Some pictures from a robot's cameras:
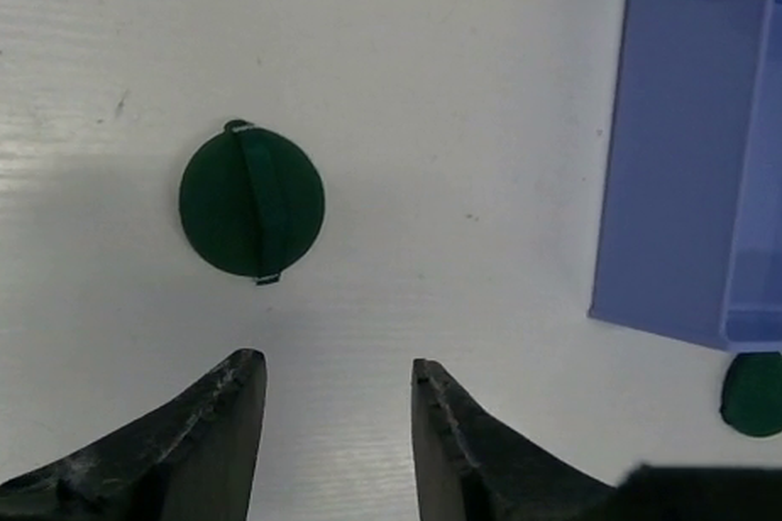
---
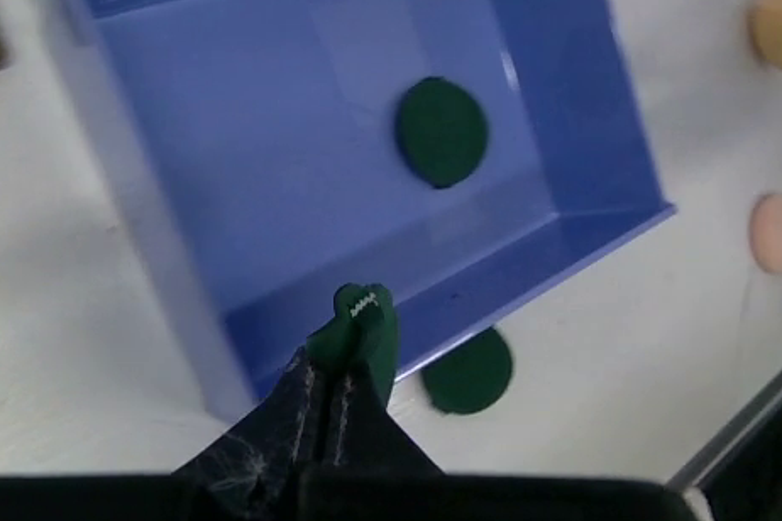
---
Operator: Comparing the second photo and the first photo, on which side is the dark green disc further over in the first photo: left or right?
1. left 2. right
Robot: 1
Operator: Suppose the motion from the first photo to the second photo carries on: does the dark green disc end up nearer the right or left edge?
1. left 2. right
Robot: 2
